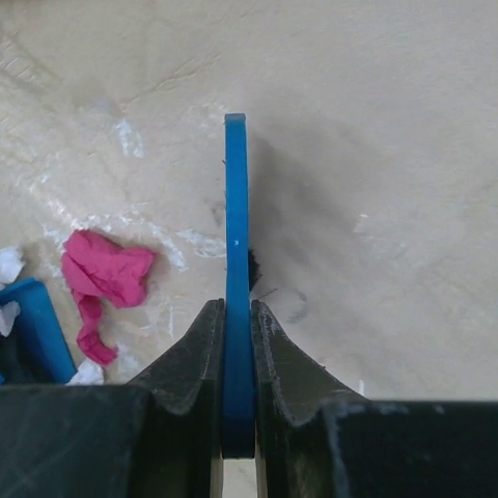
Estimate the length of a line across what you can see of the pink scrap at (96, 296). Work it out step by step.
Actual size ≈ 6.8 cm
Edge pixels: (80, 349), (113, 243)
Apparent size = √((113 - 80)² + (349 - 243)²) = 111 px
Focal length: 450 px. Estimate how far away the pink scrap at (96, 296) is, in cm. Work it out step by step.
Depth = focal length · actual size / apparent size = 450 · 6.8 / 111 = 27.6 cm
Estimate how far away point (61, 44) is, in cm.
25.5
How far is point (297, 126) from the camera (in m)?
0.238
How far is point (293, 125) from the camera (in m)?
0.239
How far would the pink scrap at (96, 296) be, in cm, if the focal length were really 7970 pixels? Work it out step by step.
Depth = focal length · actual size / apparent size = 7970 · 6.8 / 111 = 488.3 cm
